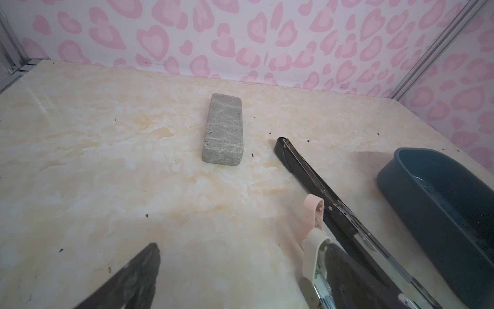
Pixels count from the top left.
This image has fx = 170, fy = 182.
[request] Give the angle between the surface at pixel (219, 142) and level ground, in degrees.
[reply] 1
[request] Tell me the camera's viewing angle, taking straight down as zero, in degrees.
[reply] 45
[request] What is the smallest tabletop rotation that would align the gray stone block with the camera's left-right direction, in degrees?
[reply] 87
